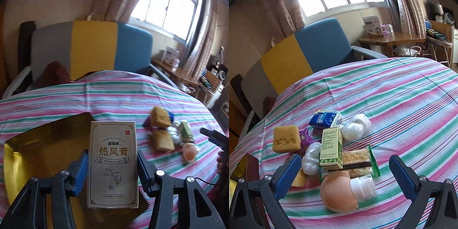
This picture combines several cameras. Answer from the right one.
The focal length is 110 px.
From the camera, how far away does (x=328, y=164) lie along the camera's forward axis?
0.152m

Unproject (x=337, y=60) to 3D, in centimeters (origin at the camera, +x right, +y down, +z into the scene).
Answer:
(-5.2, -45.0, 82.1)

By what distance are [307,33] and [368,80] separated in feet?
2.435

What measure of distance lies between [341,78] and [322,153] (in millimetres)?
317

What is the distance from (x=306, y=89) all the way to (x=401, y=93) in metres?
0.330

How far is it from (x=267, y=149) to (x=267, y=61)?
32.39 inches

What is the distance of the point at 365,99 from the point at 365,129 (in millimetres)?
117

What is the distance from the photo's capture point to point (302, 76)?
0.829 meters

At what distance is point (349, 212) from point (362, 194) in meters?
0.051

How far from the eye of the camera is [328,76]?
1.353 ft

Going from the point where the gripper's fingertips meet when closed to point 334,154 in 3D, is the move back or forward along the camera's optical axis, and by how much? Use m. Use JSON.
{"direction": "forward", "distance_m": 0.036}

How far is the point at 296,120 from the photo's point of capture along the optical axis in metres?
0.353

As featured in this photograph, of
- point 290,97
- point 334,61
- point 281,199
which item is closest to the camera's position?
point 281,199

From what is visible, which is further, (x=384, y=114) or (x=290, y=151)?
(x=384, y=114)

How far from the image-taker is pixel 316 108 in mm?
359

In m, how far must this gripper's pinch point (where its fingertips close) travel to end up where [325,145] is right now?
0.063

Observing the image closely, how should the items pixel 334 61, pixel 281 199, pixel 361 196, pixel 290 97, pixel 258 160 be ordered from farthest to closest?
pixel 334 61 > pixel 290 97 > pixel 258 160 > pixel 281 199 > pixel 361 196

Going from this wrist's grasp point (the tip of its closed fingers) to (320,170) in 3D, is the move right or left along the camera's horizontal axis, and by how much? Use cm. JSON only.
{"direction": "left", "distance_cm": 4.6}

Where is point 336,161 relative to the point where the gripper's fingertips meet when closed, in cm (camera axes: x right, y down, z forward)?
(-1.4, 2.4, 2.6)

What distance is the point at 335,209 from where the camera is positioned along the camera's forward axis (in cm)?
12.4

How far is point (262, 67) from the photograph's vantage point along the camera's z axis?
2.311 ft

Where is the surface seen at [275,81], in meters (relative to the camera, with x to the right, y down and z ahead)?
(-0.603, -0.302, 0.793)

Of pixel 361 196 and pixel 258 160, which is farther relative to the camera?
pixel 258 160

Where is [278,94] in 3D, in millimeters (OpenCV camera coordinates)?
(-599, -198, 854)

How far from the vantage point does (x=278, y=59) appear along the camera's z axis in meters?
0.714

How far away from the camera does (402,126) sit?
0.212 m

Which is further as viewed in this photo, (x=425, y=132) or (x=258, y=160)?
(x=258, y=160)
